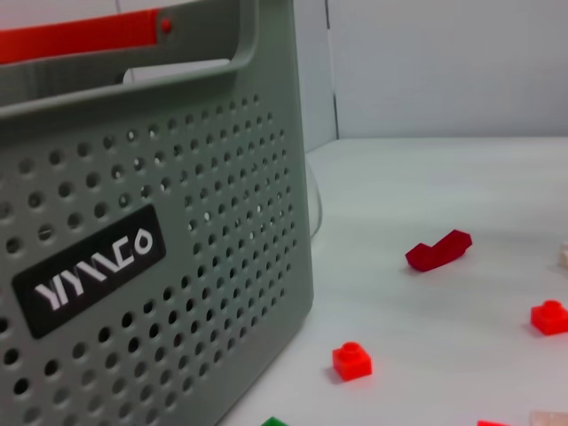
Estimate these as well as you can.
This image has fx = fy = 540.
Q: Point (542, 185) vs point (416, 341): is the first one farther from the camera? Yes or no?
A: Yes
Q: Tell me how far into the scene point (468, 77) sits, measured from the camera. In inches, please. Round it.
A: It's 29 inches away.
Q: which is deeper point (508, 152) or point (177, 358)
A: Point (508, 152) is deeper.
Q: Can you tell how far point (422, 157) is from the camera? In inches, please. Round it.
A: Somewhere near 27 inches.
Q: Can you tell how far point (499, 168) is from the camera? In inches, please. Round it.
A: It's 23 inches away.
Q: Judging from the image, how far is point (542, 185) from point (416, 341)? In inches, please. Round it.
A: The distance is about 12 inches.
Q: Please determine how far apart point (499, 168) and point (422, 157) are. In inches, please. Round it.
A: I get 4 inches.
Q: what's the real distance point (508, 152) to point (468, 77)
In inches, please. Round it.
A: Roughly 6 inches.
